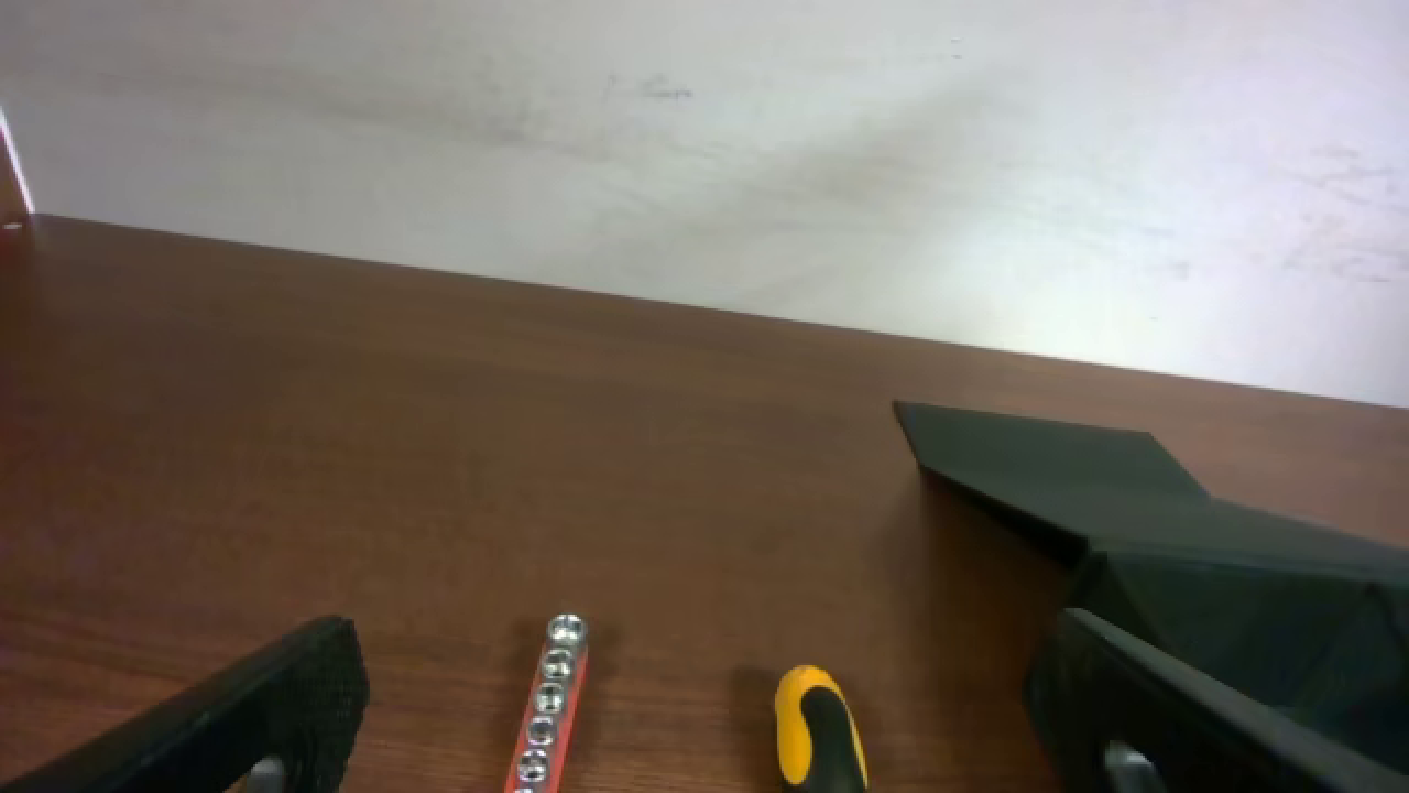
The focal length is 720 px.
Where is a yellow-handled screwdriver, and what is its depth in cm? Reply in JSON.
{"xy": [820, 739], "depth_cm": 24.3}
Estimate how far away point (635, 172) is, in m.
0.577
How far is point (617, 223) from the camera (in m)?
0.597
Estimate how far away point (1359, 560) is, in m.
0.297
